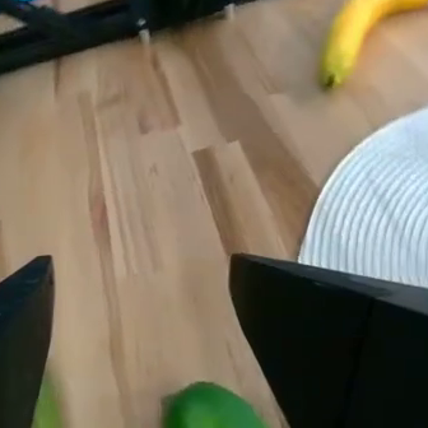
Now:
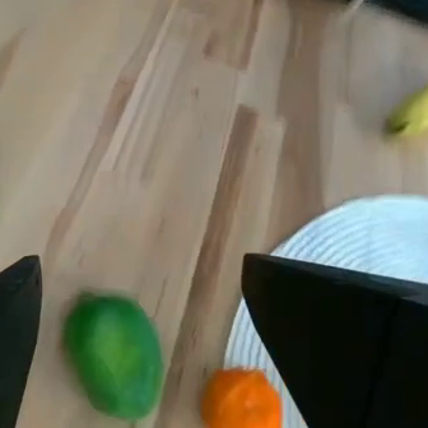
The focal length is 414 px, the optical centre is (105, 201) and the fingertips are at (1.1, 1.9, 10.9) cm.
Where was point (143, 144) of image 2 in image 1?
[139, 238]
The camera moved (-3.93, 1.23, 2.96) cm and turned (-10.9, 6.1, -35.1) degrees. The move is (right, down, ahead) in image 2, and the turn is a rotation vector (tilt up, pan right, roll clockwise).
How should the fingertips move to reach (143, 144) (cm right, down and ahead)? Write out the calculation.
Same point in image 1: (139, 238)
Lens distortion: small
With the camera's turn undone = (139, 238) rotated by (10.9, -6.1, 35.1) degrees = (93, 163)
Disparity in x = 93 − 143 = -50 px
Pixels from centre = 93 − 105 = -12 px
Depth = (focal length × move right − pixels from centre × move ahead) / disparity = (414 × (-3.93) − (-12) × 2.96) / (-50) = (-1627.02 − (-35.52)) / (-50) = -1591.5 / (-50) = 31.8 cm
Right of the camera = (x − centre x) × depth / focal length = (143 − 105) × 31.8 / 414 = 2.9 cm
Down from the camera = (y − centre y) × depth / focal length = (144 − 201) × 31.8 / 414 = -4.4 cm
Offset = (right, down, depth) − fingertips = (2.9, -4.4, 31.8) − (1.1, 1.9, 10.9) = (1.8, -6.3, 20.9) cm
Would closing now pinch that exact spot? no
